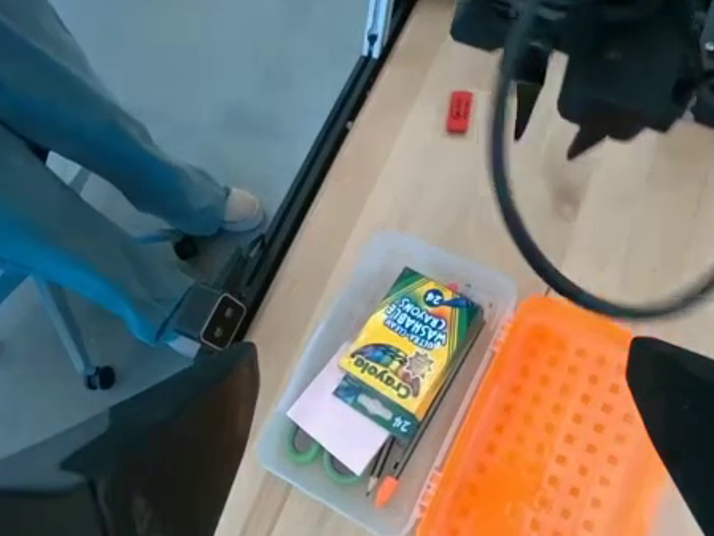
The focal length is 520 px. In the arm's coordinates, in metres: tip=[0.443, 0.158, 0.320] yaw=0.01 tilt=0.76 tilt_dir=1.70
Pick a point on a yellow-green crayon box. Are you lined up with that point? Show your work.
Yellow-green crayon box: at (419, 331)
Where the gripper would land if it went straight down: (464, 460)
Error right in the picture ≈ -0.030 m
Error up in the picture ≈ 0.091 m
Picture right, in the arm's axes = (cos(yaw), sin(yaw)) = (cos(0.01), sin(0.01)) = (1.000, 0.010)
Picture up, in the arm's axes = (-sin(yaw), cos(yaw)) = (-0.010, 1.000)
Move = error right · picture right + error up · picture up = -0.030 · (1.000, 0.010) + 0.091 · (-0.010, 1.000) = (-0.031, 0.091) m
Target = tip + move = (0.443, 0.158) + (-0.031, 0.091) = (0.412, 0.249) m
Distance to move = √((-0.031)² + 0.091²) = 0.096 m
Lined up (within 0.02 m)? 0.096 ≥ 0.02, so no
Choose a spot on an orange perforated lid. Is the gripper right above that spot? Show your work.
Orange perforated lid: at (552, 479)
Where the gripper would land if it went straight down: (464, 460)
Error right in the picture ≈ 0.066 m
Error up in the picture ≈ -0.014 m
Picture right, in the arm's axes = (cos(yaw), sin(yaw)) = (cos(0.01), sin(0.01)) = (1.000, 0.010)
Picture up, in the arm's axes = (-sin(yaw), cos(yaw)) = (-0.010, 1.000)
Move = error right · picture right + error up · picture up = 0.066 · (1.000, 0.010) + (-0.014) · (-0.010, 1.000) = (0.066, -0.013) m
Target = tip + move = (0.443, 0.158) + (0.066, -0.013) = (0.509, 0.145) m
Distance to move = √(0.066² + (-0.013)²) = 0.067 m
Lined up (within 0.02 m)? 0.067 ≥ 0.02, so no
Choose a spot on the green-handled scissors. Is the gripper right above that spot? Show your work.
Green-handled scissors: at (304, 447)
Where the gripper would land if it went straight down: (464, 460)
Error right in the picture ≈ -0.126 m
Error up in the picture ≈ 0.010 m
Picture right, in the arm's axes = (cos(yaw), sin(yaw)) = (cos(0.01), sin(0.01)) = (1.000, 0.010)
Picture up, in the arm's axes = (-sin(yaw), cos(yaw)) = (-0.010, 1.000)
Move = error right · picture right + error up · picture up = -0.126 · (1.000, 0.010) + 0.010 · (-0.010, 1.000) = (-0.126, 0.009) m
Target = tip + move = (0.443, 0.158) + (-0.126, 0.009) = (0.317, 0.167) m
Distance to move = √((-0.126)² + 0.009²) = 0.126 m
Lined up (within 0.02 m)? 0.126 ≥ 0.02, so no
